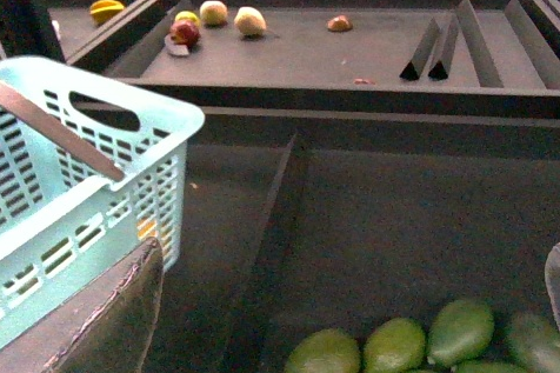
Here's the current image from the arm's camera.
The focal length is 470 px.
Query: Quick one: is the basket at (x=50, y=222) leftward of the tool tip?
(1) No (2) Yes
Result: 2
Query: How much distance separates the camera from the basket?
(1) 0.71 metres (2) 0.35 metres
Result: 2
